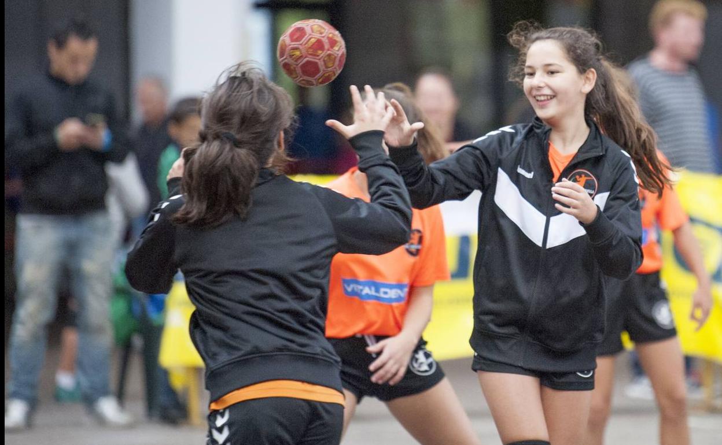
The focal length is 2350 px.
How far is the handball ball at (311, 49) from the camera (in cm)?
800.8
